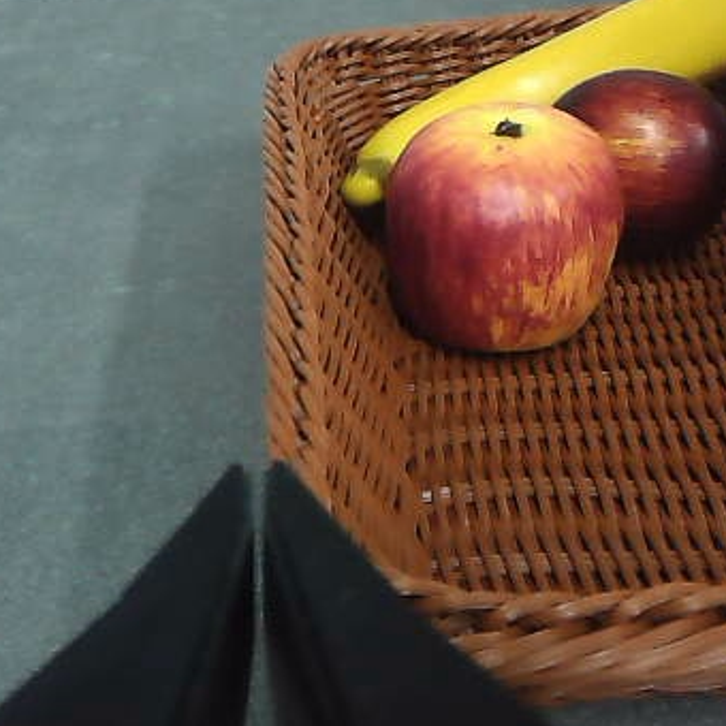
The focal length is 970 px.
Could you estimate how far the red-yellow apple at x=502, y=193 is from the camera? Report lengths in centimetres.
That's 26.5cm.
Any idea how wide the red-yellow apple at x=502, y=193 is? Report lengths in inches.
It's about 2.6in across.
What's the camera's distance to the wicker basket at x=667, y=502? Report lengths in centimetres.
The wicker basket at x=667, y=502 sits about 24.9cm away.
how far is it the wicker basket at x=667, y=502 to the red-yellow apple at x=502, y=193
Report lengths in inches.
Roughly 3.6in in a straight line.
